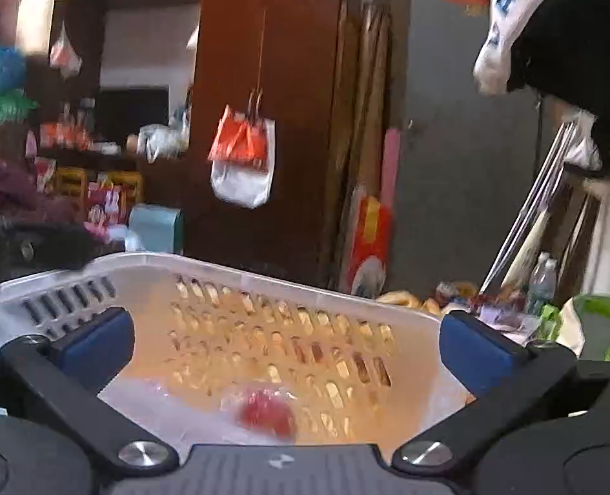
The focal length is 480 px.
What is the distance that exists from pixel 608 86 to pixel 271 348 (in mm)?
1043

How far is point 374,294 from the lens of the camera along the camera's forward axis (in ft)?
8.372

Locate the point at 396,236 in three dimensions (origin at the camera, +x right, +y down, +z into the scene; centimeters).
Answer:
(49.8, -5.4, 259.3)

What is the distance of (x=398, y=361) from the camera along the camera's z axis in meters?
0.323

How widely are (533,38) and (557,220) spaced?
78.2cm

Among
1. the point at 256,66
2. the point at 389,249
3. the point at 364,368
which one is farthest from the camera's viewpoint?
the point at 389,249

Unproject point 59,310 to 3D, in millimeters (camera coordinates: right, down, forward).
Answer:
(-171, 48, 304)

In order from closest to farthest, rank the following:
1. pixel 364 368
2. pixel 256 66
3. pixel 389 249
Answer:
pixel 364 368 < pixel 256 66 < pixel 389 249

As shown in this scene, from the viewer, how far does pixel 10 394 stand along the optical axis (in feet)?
0.245

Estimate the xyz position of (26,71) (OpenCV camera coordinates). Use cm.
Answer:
(-189.4, -115.5, 271.6)

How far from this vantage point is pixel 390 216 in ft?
8.305

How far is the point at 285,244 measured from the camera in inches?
96.26

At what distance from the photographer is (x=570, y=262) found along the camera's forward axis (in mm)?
1329

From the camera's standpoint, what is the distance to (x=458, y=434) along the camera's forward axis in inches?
2.54

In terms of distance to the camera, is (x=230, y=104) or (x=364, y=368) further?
(x=230, y=104)

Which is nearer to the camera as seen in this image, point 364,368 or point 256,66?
point 364,368

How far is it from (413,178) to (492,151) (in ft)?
1.489

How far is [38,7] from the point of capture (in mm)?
2602

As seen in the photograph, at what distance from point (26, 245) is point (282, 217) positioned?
227.6 cm

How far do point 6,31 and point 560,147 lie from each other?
11.497 feet

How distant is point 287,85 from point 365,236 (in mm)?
873

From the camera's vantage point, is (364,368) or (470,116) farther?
(470,116)

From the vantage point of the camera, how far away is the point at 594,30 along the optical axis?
925 millimetres
